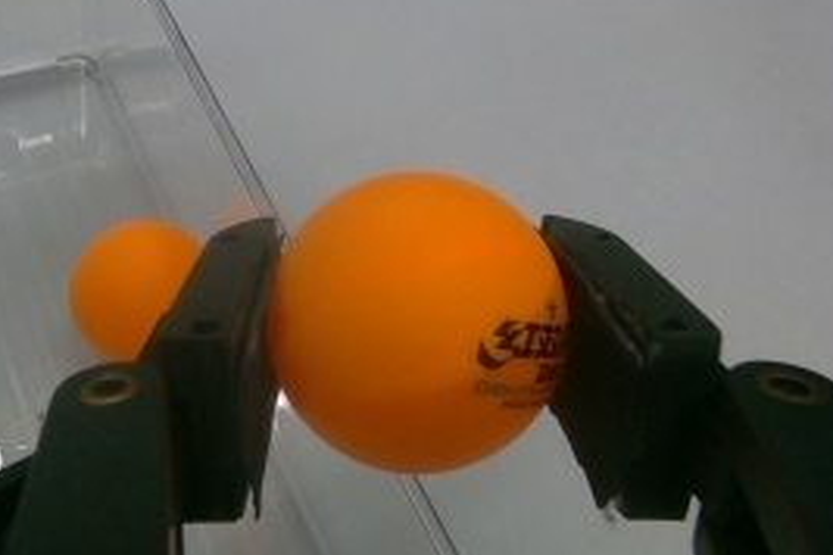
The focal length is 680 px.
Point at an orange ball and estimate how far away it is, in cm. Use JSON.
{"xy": [419, 307], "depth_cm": 6.8}
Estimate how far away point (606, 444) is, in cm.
7.3
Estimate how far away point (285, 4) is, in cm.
29.0
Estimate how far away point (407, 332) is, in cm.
7.0
